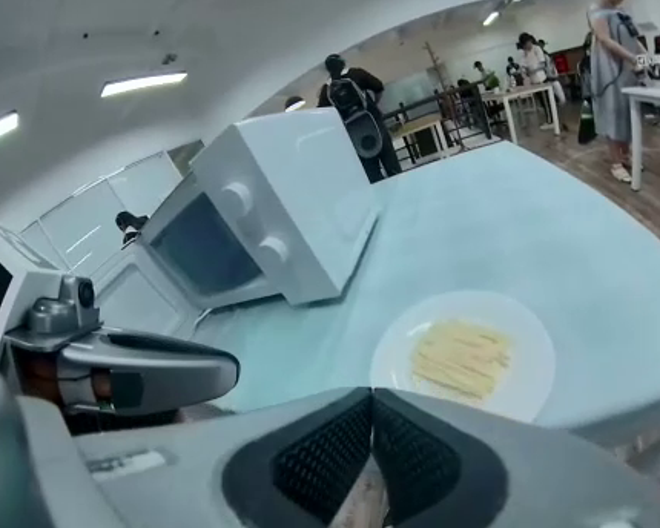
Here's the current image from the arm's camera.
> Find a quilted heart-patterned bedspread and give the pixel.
I don't see the quilted heart-patterned bedspread anywhere in the frame.
> Which of these two is further from the camera: the surface at column 267, row 375, the surface at column 203, row 132?
the surface at column 203, row 132
> Is a plate in the frame?
yes
